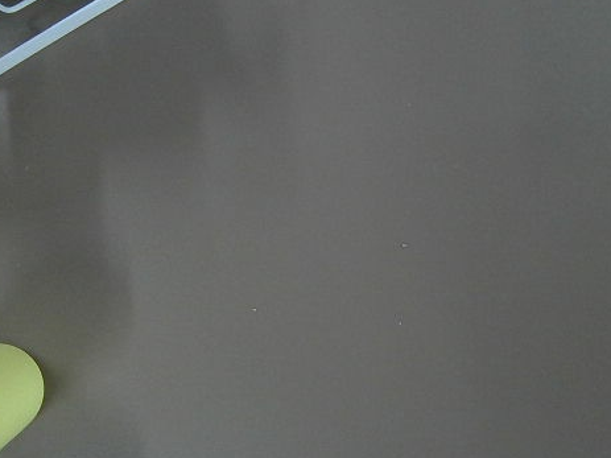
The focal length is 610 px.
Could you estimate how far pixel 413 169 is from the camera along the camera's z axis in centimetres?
38.0

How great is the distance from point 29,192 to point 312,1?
0.699 feet

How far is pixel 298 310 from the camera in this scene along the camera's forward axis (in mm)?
377

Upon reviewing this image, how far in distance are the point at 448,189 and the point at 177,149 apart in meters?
0.170

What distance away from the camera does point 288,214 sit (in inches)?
15.00

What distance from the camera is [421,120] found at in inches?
15.02

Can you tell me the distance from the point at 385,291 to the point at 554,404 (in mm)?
124

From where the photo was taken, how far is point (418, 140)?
0.381m

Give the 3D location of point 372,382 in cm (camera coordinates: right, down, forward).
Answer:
(4.1, 9.4, 37.4)

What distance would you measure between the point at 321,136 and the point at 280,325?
120mm

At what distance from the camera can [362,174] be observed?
1.250ft

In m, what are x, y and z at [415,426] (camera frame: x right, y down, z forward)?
(0.067, 0.121, 0.371)

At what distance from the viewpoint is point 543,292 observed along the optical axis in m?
0.373

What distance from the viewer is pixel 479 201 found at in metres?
0.378

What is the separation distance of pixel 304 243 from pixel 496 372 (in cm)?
14.3

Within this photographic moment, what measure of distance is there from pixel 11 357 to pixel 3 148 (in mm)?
131

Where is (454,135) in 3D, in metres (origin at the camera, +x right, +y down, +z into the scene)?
(0.093, -0.058, 0.380)

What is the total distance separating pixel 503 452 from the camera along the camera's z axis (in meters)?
0.369
